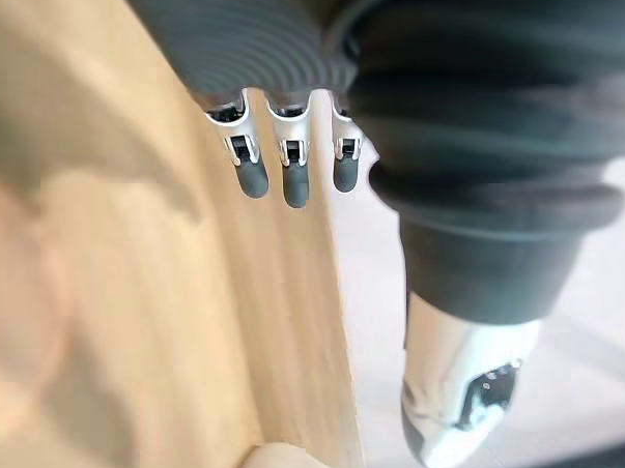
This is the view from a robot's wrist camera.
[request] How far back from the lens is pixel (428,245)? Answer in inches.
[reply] 2.2 in
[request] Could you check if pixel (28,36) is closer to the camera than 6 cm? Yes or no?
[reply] No
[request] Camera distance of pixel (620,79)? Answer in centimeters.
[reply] 3.9 cm
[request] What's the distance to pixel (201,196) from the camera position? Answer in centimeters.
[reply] 15.5 cm
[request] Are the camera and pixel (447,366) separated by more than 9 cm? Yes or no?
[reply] No
